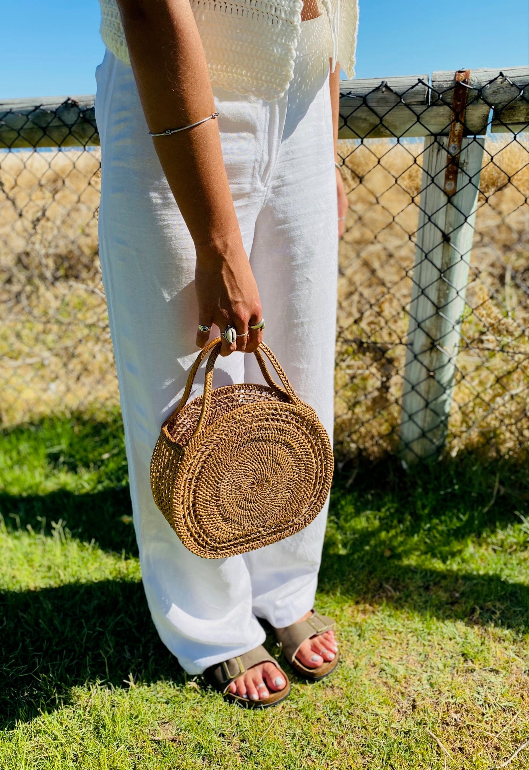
hey which is further back, the thin silver bracelet near (184, 127) or the white linen pants near (169, 324)
[1] the white linen pants
[2] the thin silver bracelet
=> 1
Before I pick it up, is the beige slide sandal near (239, 668) wider than 50 mm?
[1] No
[2] Yes
=> 2
teleop here, will the white linen pants near (169, 324) fit between the pads at 800 mm open?
[1] No
[2] Yes
=> 2
